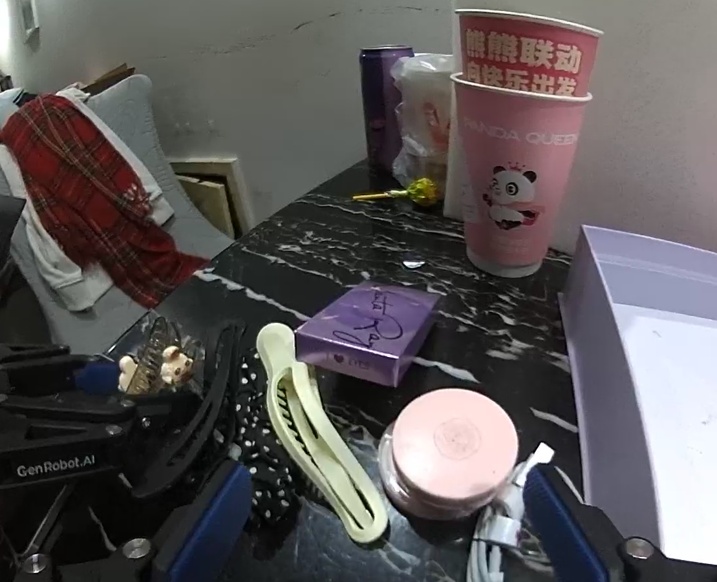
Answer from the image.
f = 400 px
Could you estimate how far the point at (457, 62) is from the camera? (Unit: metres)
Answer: 0.265
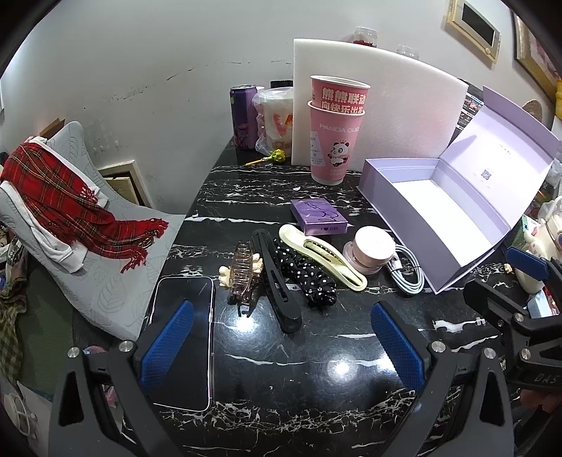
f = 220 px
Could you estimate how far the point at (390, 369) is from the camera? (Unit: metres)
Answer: 0.164
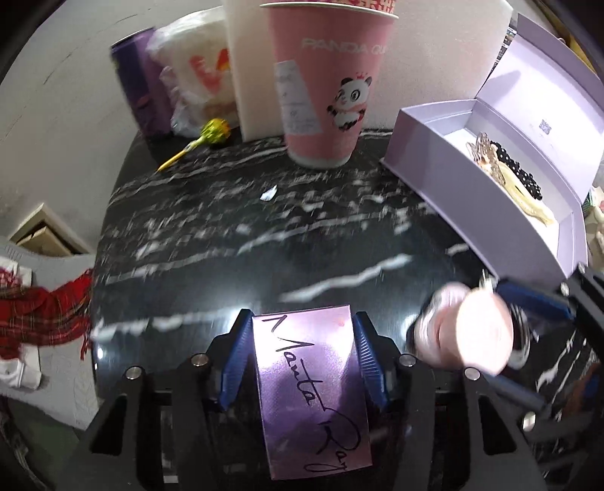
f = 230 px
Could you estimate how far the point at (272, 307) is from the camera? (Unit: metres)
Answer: 0.131
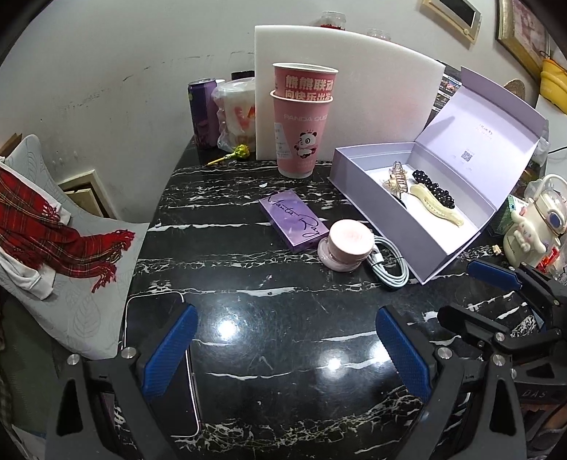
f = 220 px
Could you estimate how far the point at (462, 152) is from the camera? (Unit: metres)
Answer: 0.311
